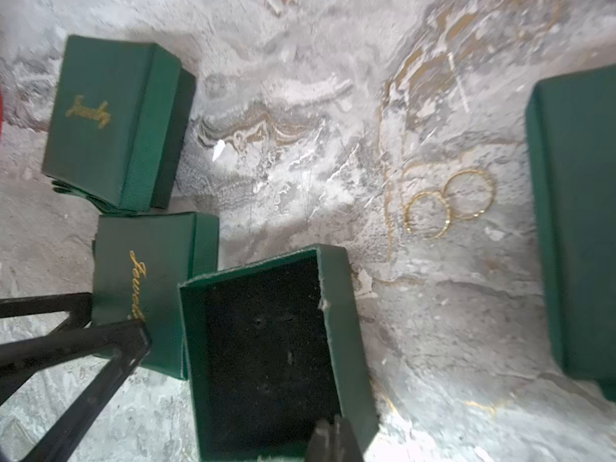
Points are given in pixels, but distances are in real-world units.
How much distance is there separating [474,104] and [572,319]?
0.299 ft

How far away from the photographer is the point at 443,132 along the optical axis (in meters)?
0.147

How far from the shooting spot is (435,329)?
14.0 centimetres

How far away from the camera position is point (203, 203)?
8.38 inches

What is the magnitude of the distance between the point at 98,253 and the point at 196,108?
102 mm

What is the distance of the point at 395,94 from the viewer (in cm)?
15.9

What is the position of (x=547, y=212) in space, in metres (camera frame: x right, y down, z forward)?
(0.074, -0.005, 0.097)

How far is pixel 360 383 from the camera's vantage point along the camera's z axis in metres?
0.141

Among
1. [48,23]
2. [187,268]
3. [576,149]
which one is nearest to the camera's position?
[576,149]

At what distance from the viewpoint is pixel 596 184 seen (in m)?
0.091

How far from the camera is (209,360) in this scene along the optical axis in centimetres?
16.6

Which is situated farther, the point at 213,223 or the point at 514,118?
the point at 213,223

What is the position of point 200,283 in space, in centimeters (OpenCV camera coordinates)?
(-5.2, 2.4, 16.6)

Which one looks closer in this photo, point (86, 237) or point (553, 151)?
point (553, 151)

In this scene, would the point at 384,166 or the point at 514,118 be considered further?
the point at 384,166

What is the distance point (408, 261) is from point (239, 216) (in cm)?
10.1

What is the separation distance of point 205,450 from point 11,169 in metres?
0.315

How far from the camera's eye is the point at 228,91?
21.0cm

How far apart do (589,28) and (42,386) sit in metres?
0.405

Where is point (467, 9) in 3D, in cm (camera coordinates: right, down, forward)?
(7.1, -9.1, 14.6)

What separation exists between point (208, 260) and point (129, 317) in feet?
0.187

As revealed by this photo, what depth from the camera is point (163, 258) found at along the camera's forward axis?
0.593ft

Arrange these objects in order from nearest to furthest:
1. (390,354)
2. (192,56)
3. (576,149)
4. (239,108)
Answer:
(576,149) → (390,354) → (239,108) → (192,56)
